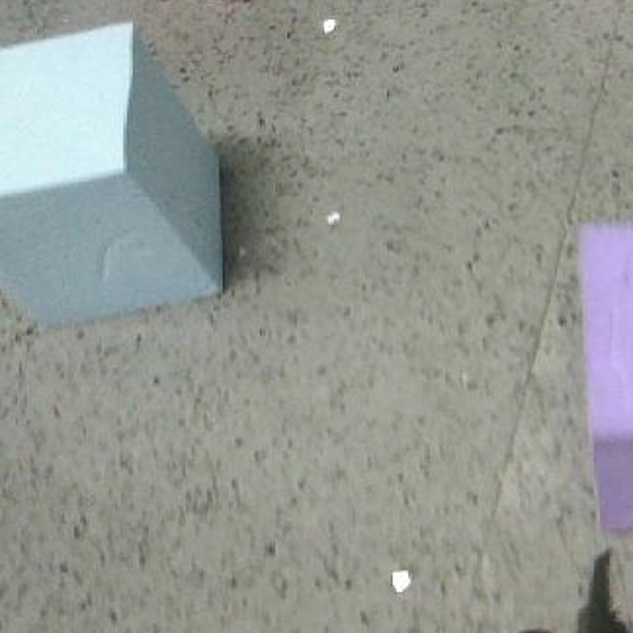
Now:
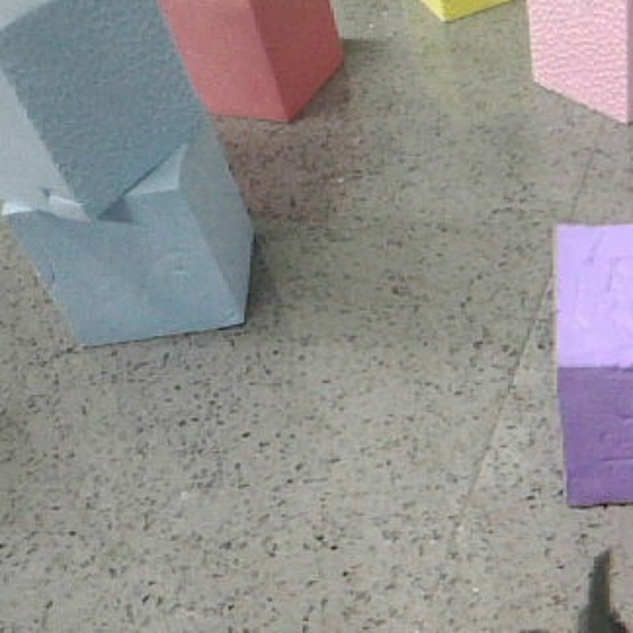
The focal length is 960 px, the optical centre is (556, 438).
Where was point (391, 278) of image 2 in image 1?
[385, 228]
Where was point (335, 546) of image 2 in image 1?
[349, 583]
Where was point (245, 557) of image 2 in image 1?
[253, 598]
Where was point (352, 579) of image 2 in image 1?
[371, 624]
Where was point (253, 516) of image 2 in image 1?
[257, 546]
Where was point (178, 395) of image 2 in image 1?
[158, 391]
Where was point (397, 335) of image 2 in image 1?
[398, 305]
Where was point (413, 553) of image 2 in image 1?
[435, 592]
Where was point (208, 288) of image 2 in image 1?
[177, 261]
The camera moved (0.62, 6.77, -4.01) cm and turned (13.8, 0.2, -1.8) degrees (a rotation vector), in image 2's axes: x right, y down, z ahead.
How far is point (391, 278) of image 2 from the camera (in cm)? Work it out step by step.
Same point in image 1: (385, 228)
Lens distortion: small
With the camera's turn undone = (385, 228) rotated by (-13.8, -0.2, 1.8) degrees = (389, 457)
Parallax in y = 457 - 278 = 179 px
Pixels from centre = 457 - 438 = 19 px
Depth = (focal length * move down - pixels from centre * move ahead) / parallax = (960 * 6.77 - 19 * (-4.01)) / 179 = (6499.2 - (-76.19)) / 179 = 6575.39 / 179 = 36.7 cm
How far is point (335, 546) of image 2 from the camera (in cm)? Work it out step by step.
Same point in image 1: (349, 583)
Lens distortion: small
With the camera's turn undone = (349, 583) rotated by (-13.8, -0.2, 1.8) degrees = (323, 826)
Parallax in y = 826 - 546 = 280 px
Pixels from centre = 826 - 438 = 388 px
Depth = (focal length * move down - pixels from centre * move ahead) / parallax = (960 * 6.77 - 388 * (-4.01)) / 280 = (6499.2 - (-1555.88)) / 280 = 8055.08 / 280 = 28.8 cm
